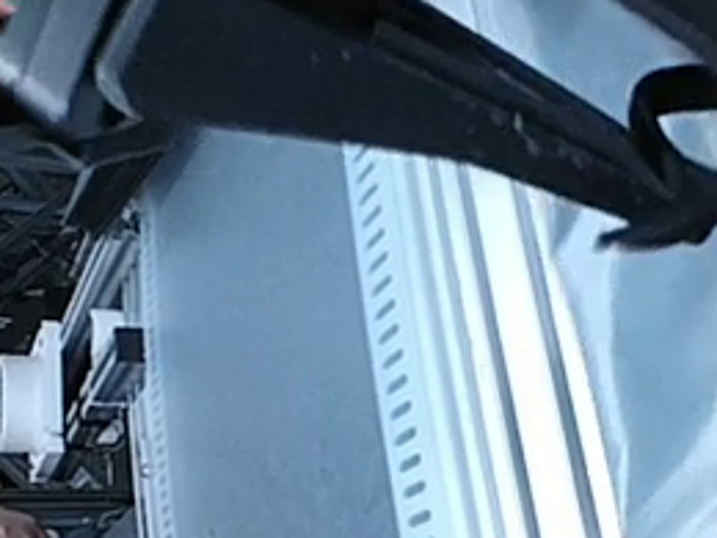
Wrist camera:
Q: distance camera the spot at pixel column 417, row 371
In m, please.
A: 0.370 m
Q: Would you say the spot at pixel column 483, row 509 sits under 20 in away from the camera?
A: yes
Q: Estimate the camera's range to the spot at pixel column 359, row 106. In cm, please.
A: 11.0 cm
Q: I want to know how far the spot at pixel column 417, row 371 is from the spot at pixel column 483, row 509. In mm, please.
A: 70 mm
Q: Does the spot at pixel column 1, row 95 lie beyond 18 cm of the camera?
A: no
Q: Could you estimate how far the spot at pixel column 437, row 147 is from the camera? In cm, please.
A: 11.4 cm
